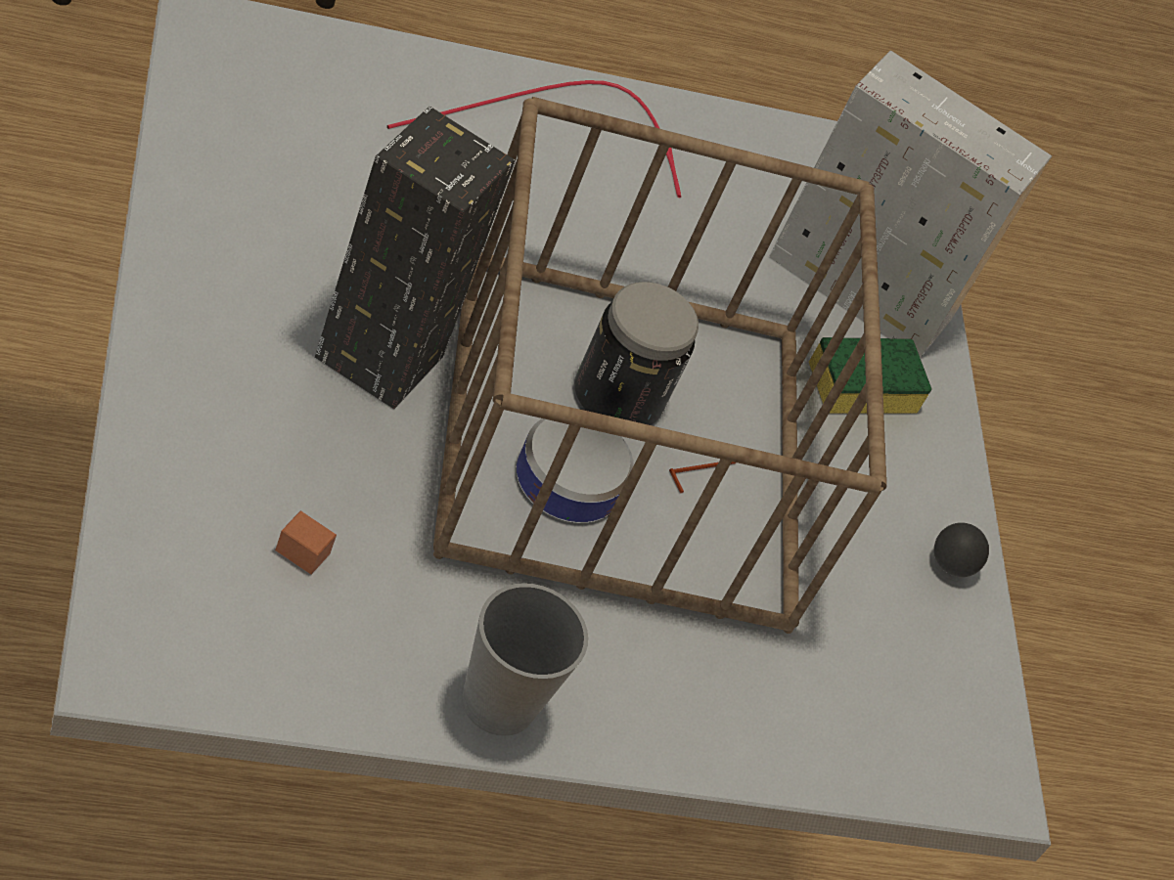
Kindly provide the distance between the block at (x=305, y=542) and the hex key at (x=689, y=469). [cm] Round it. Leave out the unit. 33
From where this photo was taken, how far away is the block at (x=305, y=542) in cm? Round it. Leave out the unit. 161
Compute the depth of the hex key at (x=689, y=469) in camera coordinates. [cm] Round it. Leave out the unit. 178
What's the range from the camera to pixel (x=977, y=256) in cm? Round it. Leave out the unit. 184
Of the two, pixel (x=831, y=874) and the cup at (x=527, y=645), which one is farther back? pixel (x=831, y=874)
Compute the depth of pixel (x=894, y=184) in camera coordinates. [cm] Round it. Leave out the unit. 184
